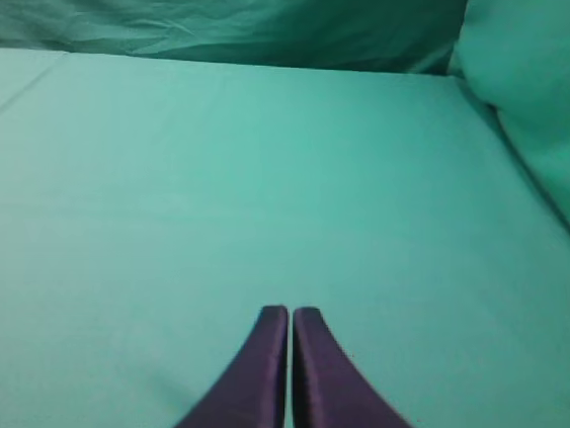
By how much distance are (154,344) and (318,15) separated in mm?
532

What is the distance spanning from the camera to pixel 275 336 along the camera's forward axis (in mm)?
99

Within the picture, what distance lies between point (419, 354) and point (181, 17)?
588 millimetres

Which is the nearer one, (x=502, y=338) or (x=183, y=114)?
(x=502, y=338)

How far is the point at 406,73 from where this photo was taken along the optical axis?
731 mm

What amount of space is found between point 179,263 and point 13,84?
405 mm

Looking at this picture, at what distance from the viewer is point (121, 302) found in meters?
0.332

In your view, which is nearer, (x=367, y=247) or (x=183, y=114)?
(x=367, y=247)

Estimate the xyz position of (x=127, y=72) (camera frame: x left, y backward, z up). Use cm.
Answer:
(20.8, -65.3, 18.7)

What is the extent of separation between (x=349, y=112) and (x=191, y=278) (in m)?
0.311

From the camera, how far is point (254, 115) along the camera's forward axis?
22.13 inches

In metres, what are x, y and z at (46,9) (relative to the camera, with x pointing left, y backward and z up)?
(0.345, -0.716, 0.296)

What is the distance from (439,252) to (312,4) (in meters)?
0.438

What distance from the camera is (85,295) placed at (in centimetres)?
33.6

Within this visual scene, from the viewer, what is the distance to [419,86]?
648 mm

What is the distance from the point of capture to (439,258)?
376 millimetres

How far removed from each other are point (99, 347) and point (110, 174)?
19.7cm

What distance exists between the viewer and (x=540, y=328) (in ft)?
1.062

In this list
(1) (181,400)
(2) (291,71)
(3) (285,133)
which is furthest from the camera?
(2) (291,71)

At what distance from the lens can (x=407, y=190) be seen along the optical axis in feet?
1.473

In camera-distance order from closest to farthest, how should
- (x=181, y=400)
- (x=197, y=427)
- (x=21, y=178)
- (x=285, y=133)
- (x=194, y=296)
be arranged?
(x=197, y=427) → (x=181, y=400) → (x=194, y=296) → (x=21, y=178) → (x=285, y=133)

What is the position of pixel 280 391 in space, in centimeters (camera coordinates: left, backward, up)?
(0.1, -9.2, -3.2)

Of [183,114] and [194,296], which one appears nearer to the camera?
[194,296]
